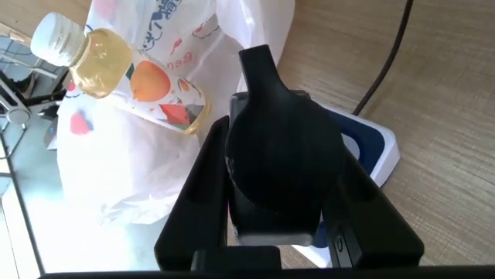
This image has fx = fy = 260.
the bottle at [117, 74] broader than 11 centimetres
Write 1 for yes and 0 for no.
0
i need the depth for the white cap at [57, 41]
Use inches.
Depth: 7.9 inches.
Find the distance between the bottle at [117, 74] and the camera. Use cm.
Roughly 23.2 centimetres from the viewpoint.
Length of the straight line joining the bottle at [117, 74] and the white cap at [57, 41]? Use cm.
My estimate is 4.9 centimetres.
